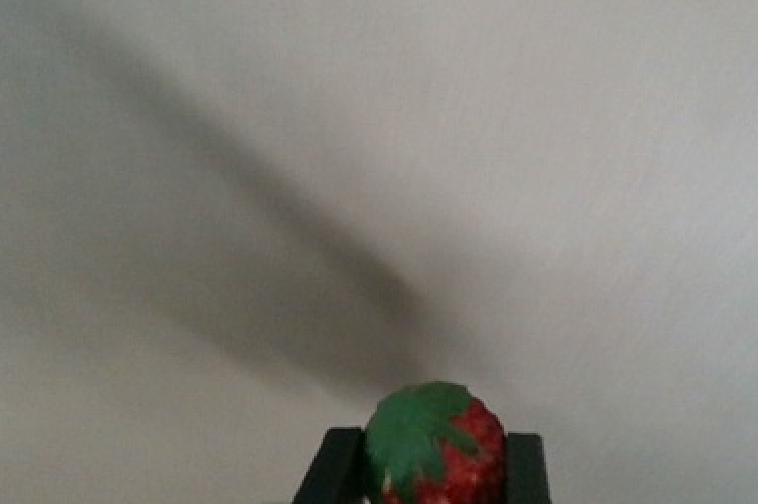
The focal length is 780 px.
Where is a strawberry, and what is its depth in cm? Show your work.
Pixel: (432, 440)
Edge pixels: (367, 466), (504, 466)
Span in the image = 504 - 367 = 137 px
Actual span ≈ 2.6 cm
Depth = focal length × actual span / span in the image = 780 × 2.6 / 137 = 14.8 cm
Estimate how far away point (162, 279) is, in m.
0.191
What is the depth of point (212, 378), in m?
0.196
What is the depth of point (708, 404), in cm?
20.2
